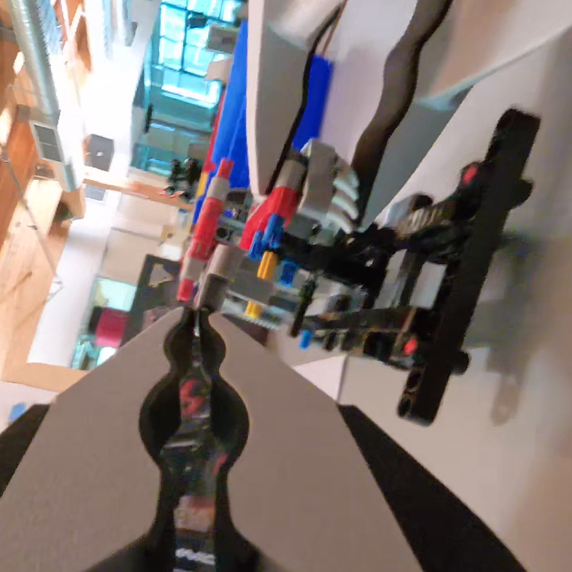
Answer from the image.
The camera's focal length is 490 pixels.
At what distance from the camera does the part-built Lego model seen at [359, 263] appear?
18.9cm
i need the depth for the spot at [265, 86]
14.5cm
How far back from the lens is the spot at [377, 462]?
8.4cm
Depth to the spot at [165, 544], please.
7.1cm
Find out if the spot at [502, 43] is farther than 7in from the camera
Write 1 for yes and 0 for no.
0
